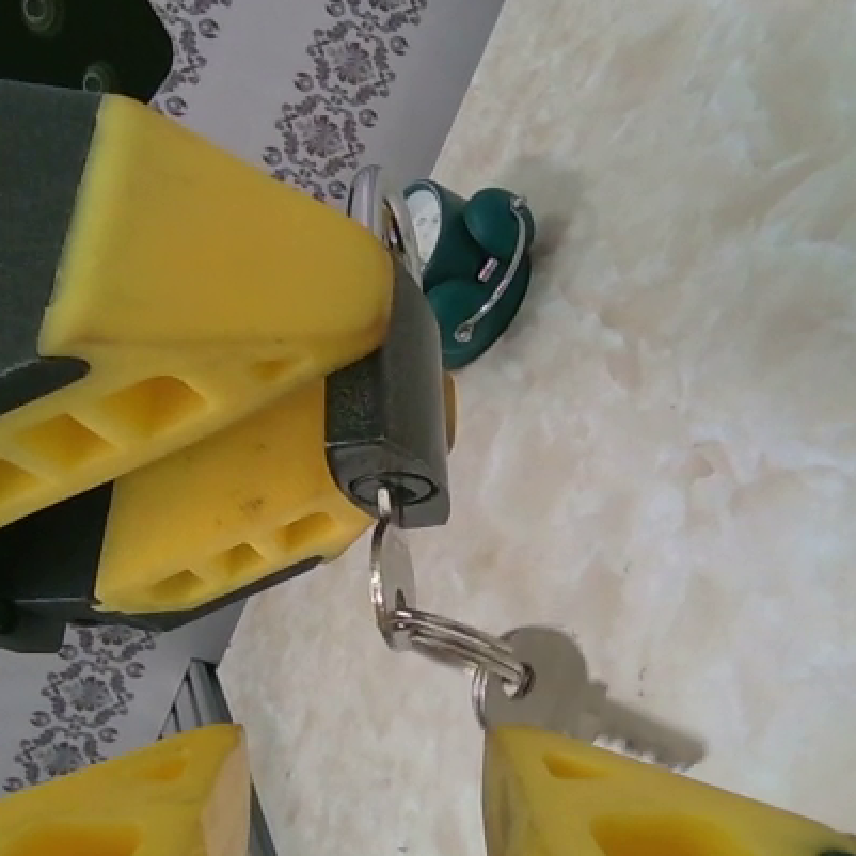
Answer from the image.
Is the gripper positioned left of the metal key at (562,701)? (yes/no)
Yes.
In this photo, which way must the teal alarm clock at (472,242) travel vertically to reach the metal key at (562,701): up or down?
down
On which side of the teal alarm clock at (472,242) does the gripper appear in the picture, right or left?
left
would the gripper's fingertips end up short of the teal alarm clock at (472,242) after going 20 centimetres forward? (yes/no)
Yes.
